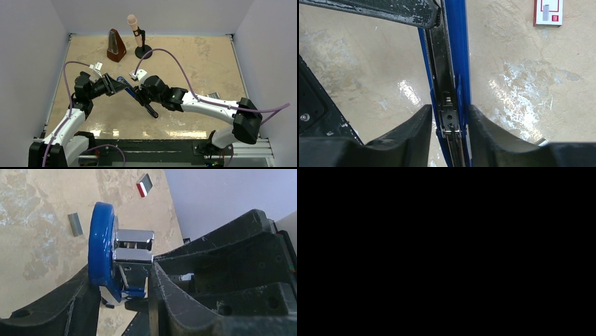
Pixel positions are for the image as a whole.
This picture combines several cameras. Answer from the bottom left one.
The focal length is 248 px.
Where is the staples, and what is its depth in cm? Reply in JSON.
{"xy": [76, 224], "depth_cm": 38.2}
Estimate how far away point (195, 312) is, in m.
0.073
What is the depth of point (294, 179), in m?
0.694
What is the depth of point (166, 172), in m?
0.835
